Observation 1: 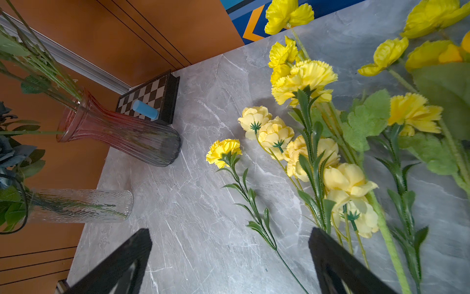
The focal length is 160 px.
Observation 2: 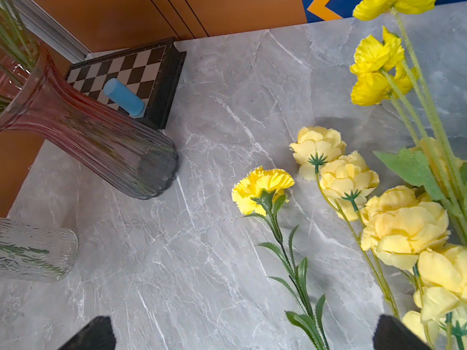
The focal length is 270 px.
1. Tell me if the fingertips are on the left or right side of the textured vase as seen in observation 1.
Right
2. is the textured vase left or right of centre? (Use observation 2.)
Left
